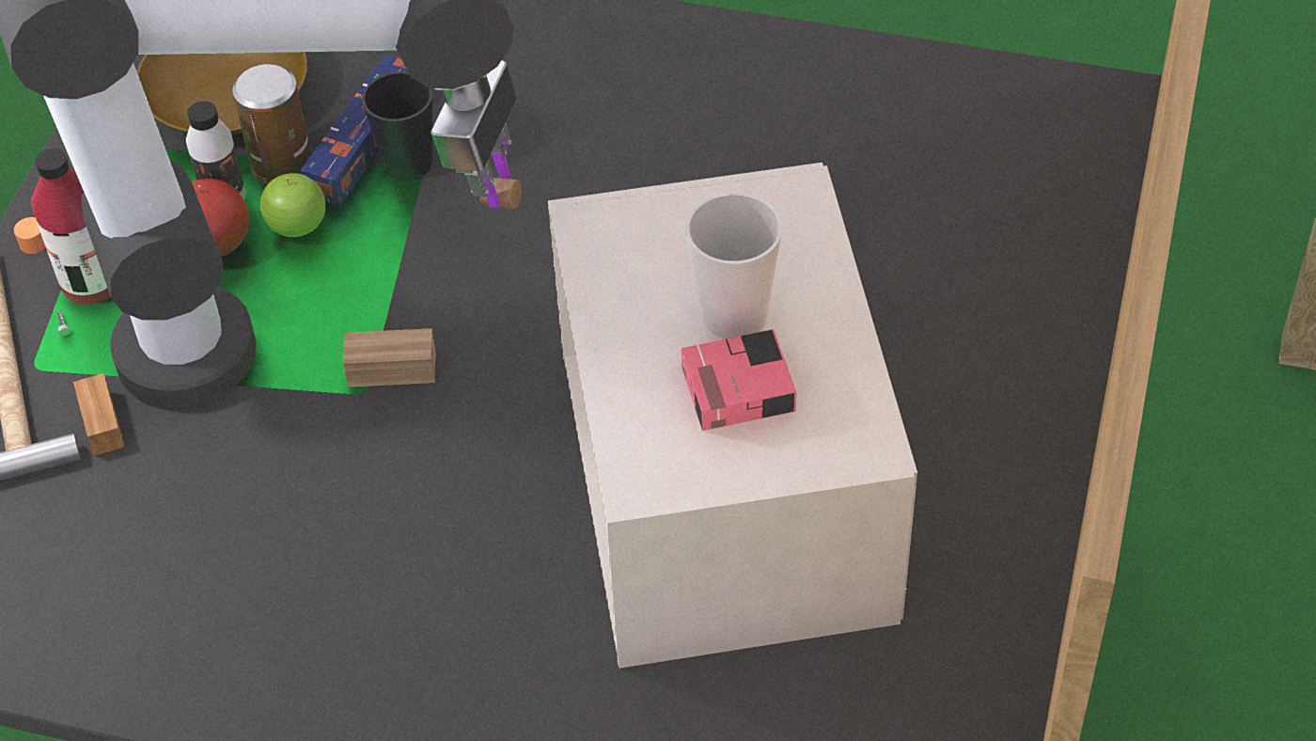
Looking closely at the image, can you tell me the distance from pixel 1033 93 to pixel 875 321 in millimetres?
376

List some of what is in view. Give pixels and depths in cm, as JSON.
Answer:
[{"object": "can", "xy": [272, 121], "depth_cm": 235.5}]

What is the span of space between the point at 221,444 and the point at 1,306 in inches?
11.54

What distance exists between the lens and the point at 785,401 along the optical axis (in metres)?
1.918

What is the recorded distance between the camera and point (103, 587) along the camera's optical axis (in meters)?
2.112

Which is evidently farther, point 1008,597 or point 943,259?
point 943,259

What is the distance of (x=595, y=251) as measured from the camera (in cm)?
205.6

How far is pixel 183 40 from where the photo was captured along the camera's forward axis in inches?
76.73

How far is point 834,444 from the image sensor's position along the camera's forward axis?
6.266ft

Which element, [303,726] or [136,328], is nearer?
[303,726]

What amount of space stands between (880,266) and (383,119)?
53.6cm

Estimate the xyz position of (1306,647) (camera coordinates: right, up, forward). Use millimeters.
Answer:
(858, -367, 3001)

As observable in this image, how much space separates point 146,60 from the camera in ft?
8.224

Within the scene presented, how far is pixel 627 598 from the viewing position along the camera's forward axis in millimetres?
1956

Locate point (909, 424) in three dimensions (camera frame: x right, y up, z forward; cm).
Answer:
(24.5, -5.3, 220.4)

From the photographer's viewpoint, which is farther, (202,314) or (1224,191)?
(1224,191)

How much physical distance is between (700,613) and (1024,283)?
1.820 ft

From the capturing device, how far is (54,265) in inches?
90.58
